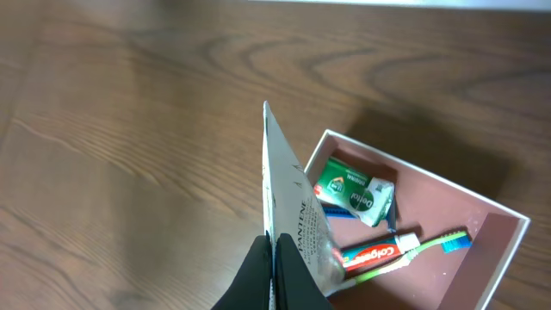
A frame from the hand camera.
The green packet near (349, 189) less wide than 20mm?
No
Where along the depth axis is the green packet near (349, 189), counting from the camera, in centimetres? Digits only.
33.5
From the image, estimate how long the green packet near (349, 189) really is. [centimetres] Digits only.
8.8
